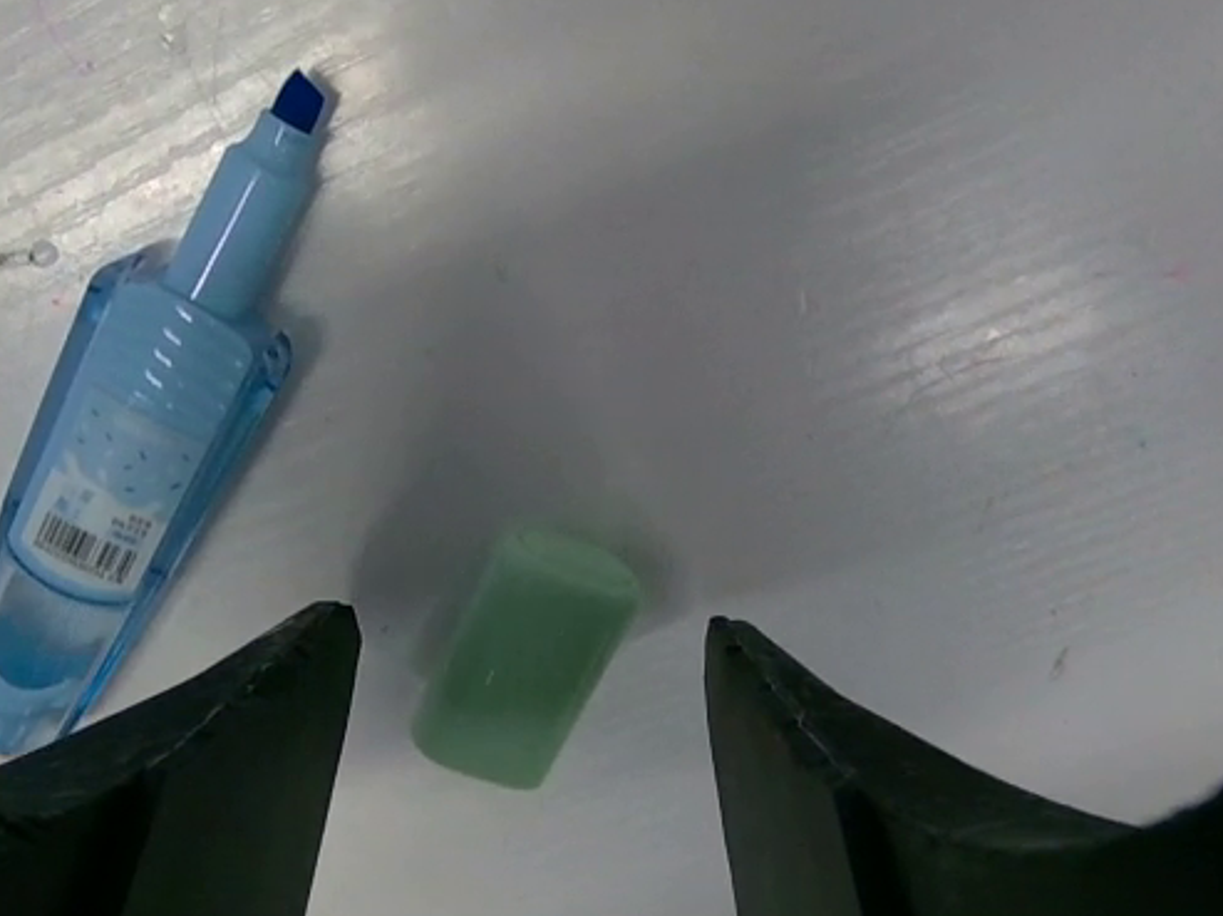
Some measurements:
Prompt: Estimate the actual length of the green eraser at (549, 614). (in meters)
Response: about 0.040 metres

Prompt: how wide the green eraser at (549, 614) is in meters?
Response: about 0.022 metres

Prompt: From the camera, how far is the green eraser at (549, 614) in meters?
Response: about 0.141 metres

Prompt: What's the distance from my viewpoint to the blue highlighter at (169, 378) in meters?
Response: about 0.126 metres

